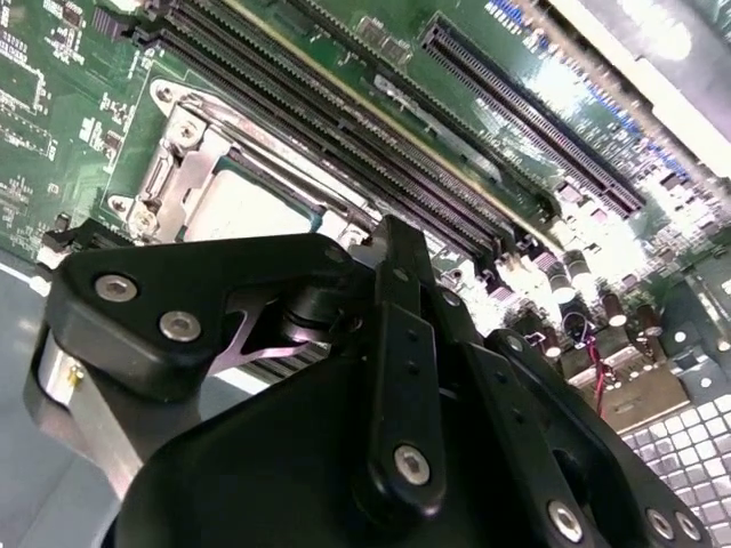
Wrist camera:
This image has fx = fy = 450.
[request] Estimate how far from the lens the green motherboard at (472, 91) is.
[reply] roughly 130 millimeters
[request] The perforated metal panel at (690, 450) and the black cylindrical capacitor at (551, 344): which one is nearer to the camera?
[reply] the perforated metal panel
